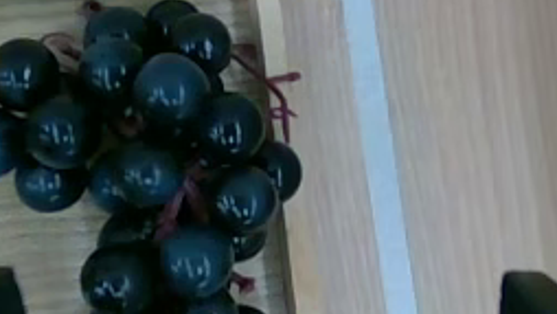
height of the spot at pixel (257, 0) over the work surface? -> About 2.3 cm.
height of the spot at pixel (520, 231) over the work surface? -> About 0.0 cm.
